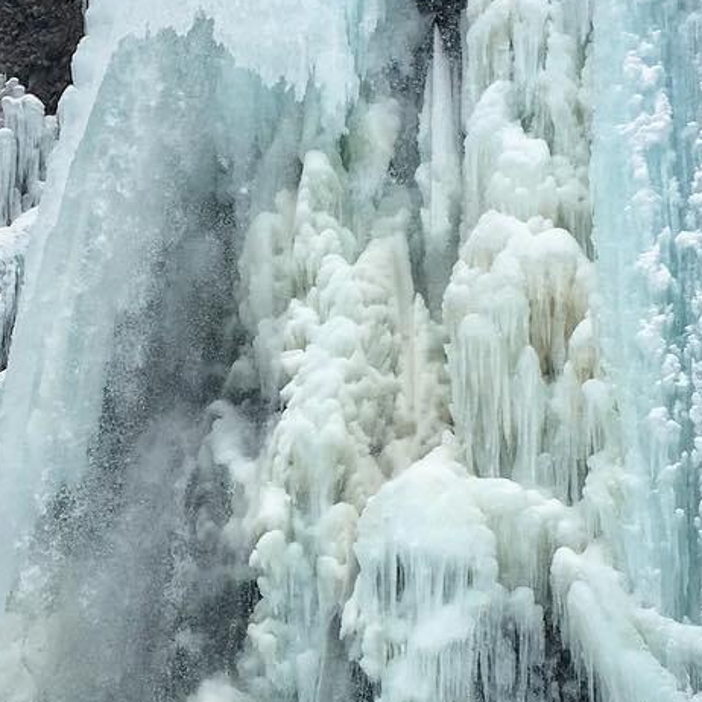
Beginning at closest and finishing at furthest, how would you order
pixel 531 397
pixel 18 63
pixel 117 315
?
pixel 531 397
pixel 117 315
pixel 18 63

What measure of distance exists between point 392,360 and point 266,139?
3.84ft

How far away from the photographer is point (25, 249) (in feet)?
21.3

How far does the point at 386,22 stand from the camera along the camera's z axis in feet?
19.5

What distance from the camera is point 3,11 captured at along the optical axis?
28.1 ft

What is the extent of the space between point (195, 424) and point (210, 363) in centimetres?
28

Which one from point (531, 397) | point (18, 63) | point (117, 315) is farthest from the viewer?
point (18, 63)

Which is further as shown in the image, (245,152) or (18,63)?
(18,63)

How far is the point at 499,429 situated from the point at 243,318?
1.44 metres

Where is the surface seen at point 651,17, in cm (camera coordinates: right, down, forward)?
(104, -117, 511)

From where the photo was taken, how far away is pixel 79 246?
19.3 feet

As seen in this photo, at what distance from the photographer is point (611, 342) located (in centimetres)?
487

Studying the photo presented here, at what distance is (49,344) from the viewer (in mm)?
5803

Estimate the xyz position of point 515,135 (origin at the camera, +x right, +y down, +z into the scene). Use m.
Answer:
(0.61, -0.80, 5.33)

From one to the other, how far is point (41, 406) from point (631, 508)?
251 centimetres

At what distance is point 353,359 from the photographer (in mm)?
5530

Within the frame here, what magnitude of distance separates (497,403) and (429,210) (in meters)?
0.96

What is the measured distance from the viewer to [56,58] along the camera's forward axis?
856 centimetres

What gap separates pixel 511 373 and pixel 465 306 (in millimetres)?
314

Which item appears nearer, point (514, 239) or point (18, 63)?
point (514, 239)

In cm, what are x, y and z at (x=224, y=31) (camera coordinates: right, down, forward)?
(-56, -138, 603)

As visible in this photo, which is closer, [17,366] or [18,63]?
[17,366]

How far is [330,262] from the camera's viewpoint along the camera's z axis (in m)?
5.67
